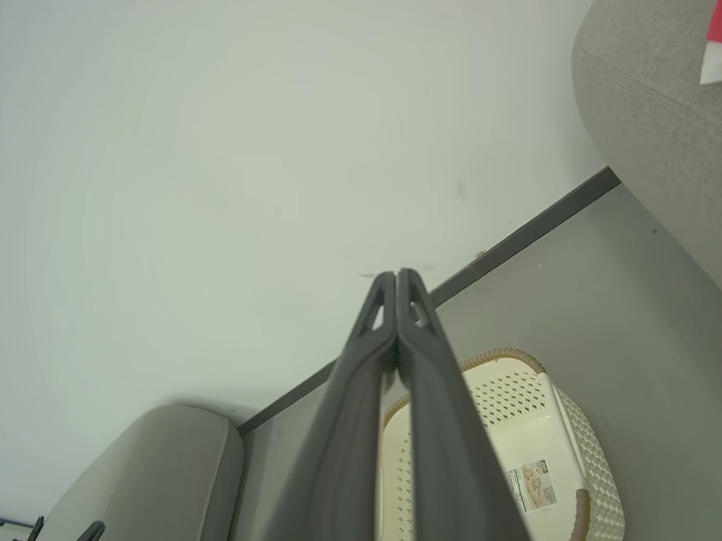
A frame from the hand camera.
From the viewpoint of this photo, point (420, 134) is 558 mm away.
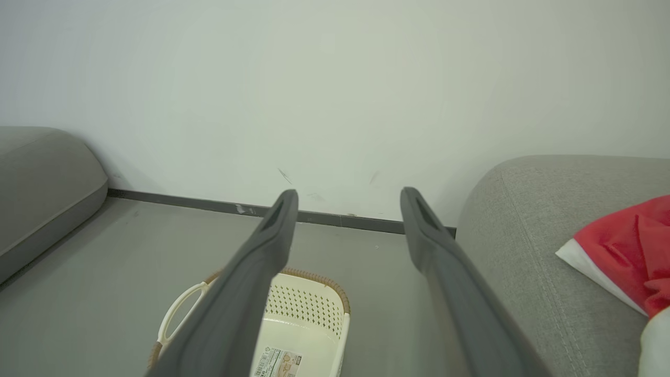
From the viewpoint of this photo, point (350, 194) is 712 mm away.
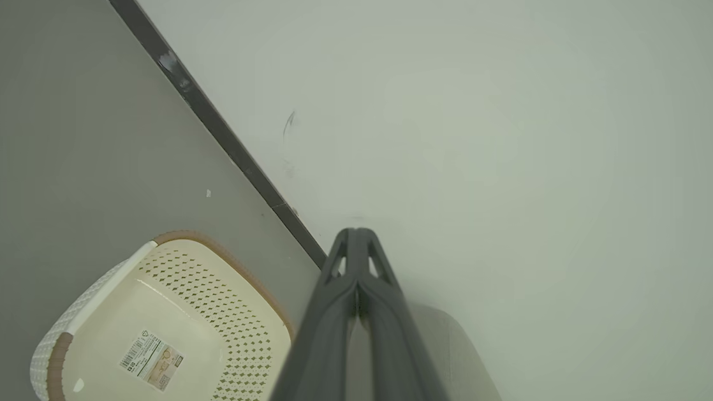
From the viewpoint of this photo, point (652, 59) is 408 mm away.
